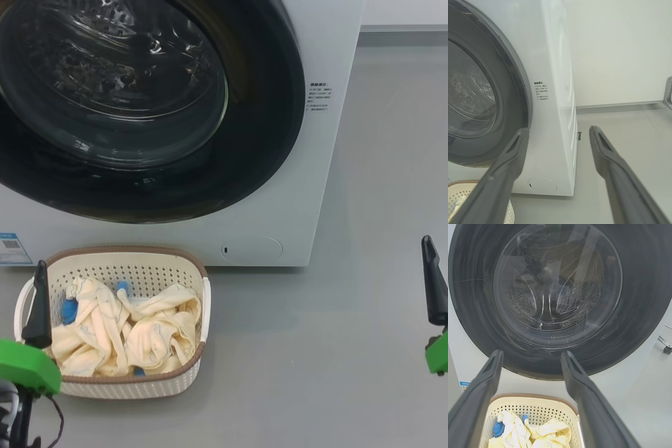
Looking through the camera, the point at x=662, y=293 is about 34.0 cm away.
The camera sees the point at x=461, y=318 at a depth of 32.4 cm.
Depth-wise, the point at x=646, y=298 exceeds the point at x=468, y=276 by 6.3 cm.
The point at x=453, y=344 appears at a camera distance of 38.6 cm.
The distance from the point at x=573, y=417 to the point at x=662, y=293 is 38.5 cm.
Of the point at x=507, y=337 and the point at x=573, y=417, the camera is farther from the point at x=573, y=417.
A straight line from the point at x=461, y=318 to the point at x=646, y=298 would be 41.0 cm long.
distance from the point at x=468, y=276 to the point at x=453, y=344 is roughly 21.2 cm
